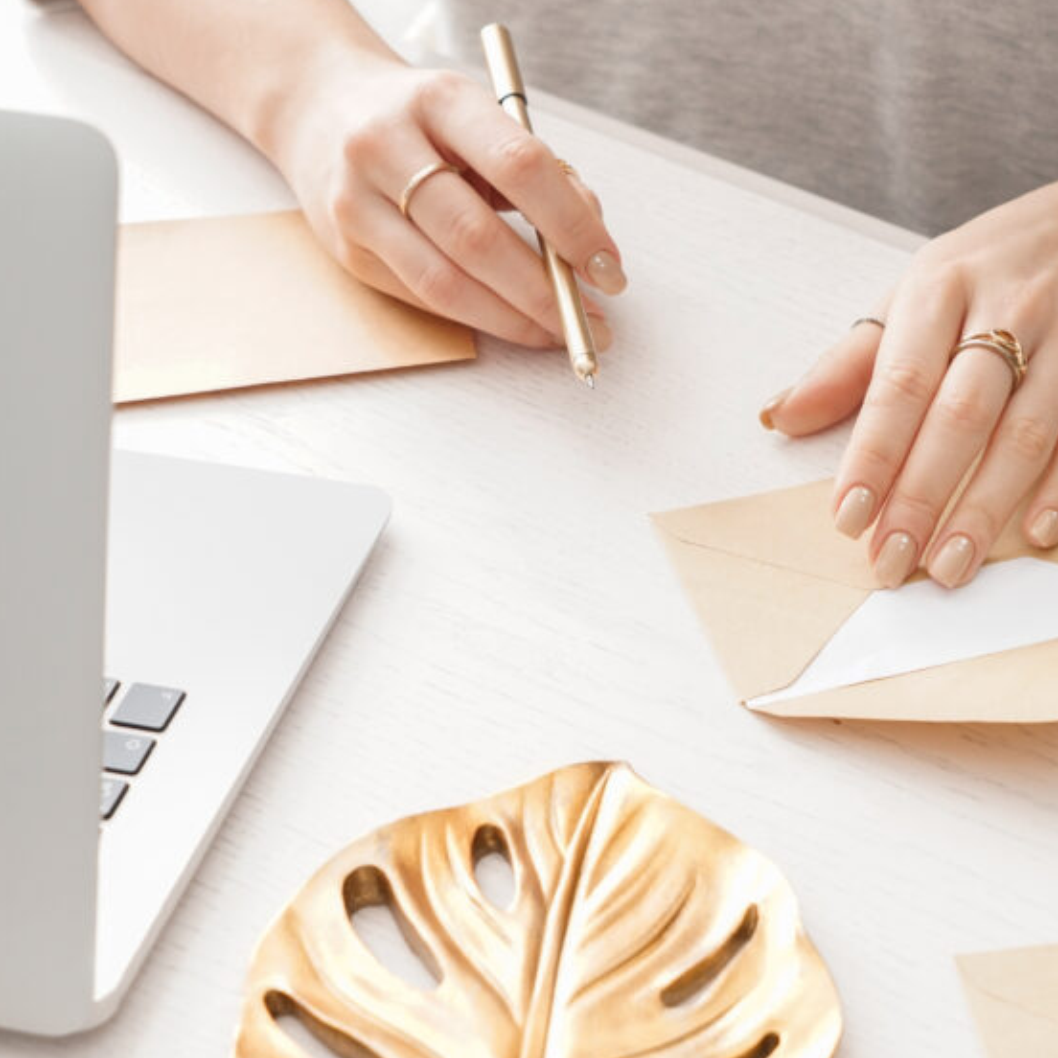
Query: Could you check if the kraft paper envelope at (965, 633) is closer to the camera than 120 cm?
A: Yes
B: No
Result: A: Yes
Query: Could you check if the gold pen is closer to the camera than 100 cm?
A: Yes
B: No
Result: A: Yes
Query: Could you check if the surface at (196, 662) is closer to the camera than 100 cm?
A: No
B: Yes
Result: B: Yes
Query: Could you check if the surface at (928, 71) is closer to the camera than 60 cm?
A: No
B: Yes
Result: A: No
Query: Could you check if the surface at (733, 752) is closer to the camera than 30 cm?
A: Yes
B: No
Result: B: No
Query: Could you check if the surface at (813, 855) is closer to the camera than 33 cm?
A: Yes
B: No
Result: B: No
Query: Work out how far the gold pen at (547, 253) is from the kraft paper envelope at (965, 633).
A: 6.0 cm
B: 8.6 cm
C: 12.4 cm
D: 18.0 cm
Result: D: 18.0 cm
